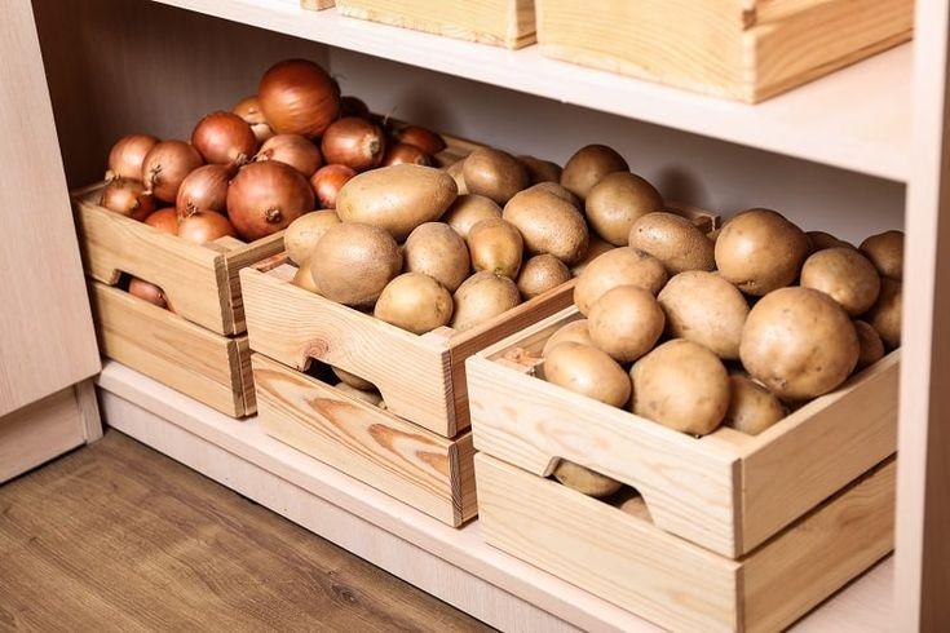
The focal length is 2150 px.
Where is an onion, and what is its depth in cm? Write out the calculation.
Position in the image: (299, 98)
Edge pixels: (263, 78), (334, 119)
Span in pixels = sqrt((334 - 263)**2 + (119 - 78)**2) = 82 px
True span ~ 8.3 cm
Depth = focal length * true span / span in pixels = 2150 * 8.3 / 82 = 217.6 cm
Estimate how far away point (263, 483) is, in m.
2.10
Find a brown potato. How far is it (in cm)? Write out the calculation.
Position in the image: (799, 344)
Edge pixels: (745, 327), (857, 361)
Span in pixels = sqrt((857 - 745)**2 + (361 - 327)**2) = 117 px
True span ~ 9.1 cm
Depth = focal length * true span / span in pixels = 2150 * 9.1 / 117 = 167.2 cm
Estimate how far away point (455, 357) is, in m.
1.82
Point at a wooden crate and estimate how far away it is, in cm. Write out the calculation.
Position in the image: (671, 461)
Edge pixels: (475, 415), (893, 451)
Span in pixels = sqrt((893 - 475)**2 + (451 - 415)**2) = 420 px
True span ~ 32.8 cm
Depth = focal length * true span / span in pixels = 2150 * 32.8 / 420 = 167.9 cm
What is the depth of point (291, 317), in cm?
195.6
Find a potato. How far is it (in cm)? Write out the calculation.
Position in the image: (397, 198)
Edge pixels: (336, 204), (458, 190)
Span in pixels = sqrt((458 - 336)**2 + (204 - 190)**2) = 123 px
True span ~ 11.1 cm
Depth = focal length * true span / span in pixels = 2150 * 11.1 / 123 = 194.0 cm
